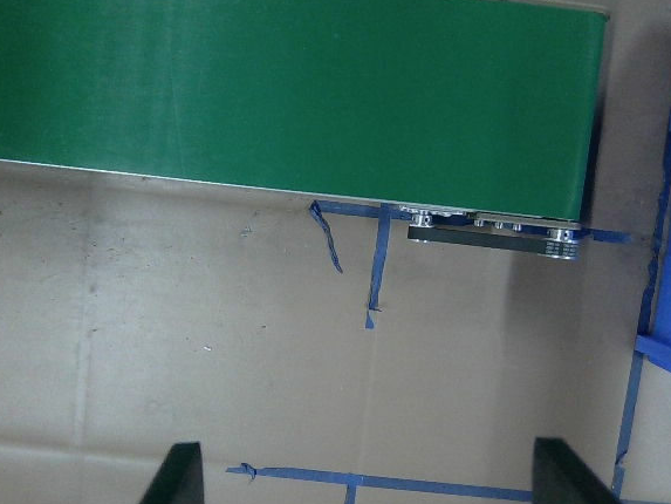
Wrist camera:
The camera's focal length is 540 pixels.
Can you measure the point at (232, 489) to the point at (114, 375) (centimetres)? 14.5 cm or so.
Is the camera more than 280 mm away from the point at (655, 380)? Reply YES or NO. YES.
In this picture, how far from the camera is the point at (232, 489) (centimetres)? About 48.0 cm.
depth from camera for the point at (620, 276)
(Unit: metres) Around 0.473 m.
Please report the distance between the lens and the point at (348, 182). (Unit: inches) Depth: 15.4 in.
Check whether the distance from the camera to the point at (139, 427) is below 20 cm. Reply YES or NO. NO.
